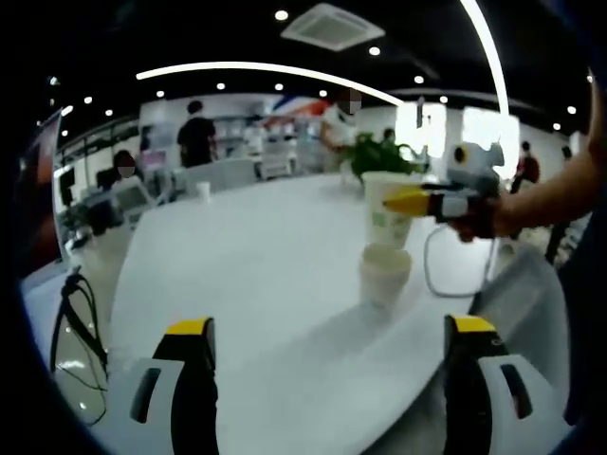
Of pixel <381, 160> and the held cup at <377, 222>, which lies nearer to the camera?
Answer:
The held cup at <377, 222>.
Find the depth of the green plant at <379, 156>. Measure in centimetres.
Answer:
85.2 cm or so.
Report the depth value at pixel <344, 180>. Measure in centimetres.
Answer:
112.0 cm, roughly.
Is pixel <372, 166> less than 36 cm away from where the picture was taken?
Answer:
No
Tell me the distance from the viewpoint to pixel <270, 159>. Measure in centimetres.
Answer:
That's 324.7 cm.
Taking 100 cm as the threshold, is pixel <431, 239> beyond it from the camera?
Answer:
No
